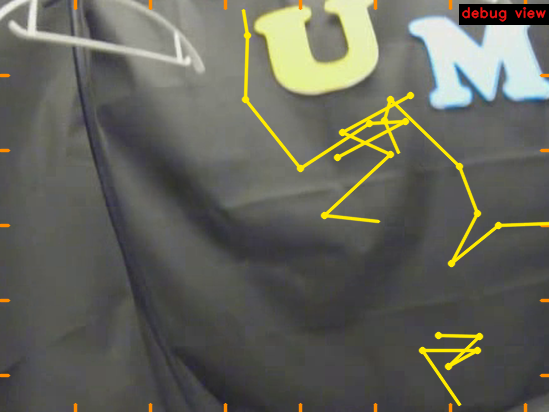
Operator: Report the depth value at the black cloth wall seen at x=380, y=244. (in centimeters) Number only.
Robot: 94.8
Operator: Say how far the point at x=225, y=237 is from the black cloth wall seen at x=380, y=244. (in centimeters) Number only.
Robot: 39.5
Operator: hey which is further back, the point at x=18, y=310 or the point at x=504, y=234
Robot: point at x=504, y=234
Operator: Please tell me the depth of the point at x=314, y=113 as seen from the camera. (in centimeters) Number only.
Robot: 95.4
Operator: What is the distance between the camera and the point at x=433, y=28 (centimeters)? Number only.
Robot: 90.3
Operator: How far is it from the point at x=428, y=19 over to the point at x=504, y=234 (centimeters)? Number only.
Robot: 67.7
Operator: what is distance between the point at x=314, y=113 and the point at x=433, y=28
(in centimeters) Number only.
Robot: 43.1
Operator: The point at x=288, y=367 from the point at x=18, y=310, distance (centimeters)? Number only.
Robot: 73.2
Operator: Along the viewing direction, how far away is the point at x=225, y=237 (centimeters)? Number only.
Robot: 102.6
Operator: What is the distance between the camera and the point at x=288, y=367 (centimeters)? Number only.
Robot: 102.4
